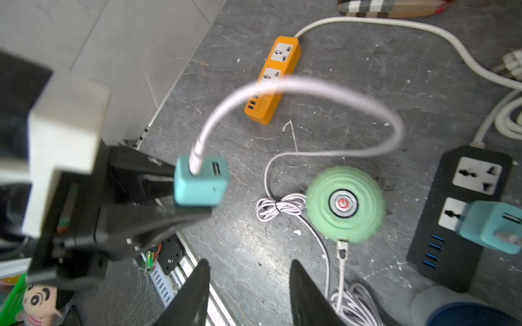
Of the left or right border of the picture, which does the black strip near (447,239) sit away from?
=> Left
Is it false or true that the black strip near (447,239) lies on the side of the mint green cordless meat grinder near (346,204) opposite the left?
=> True
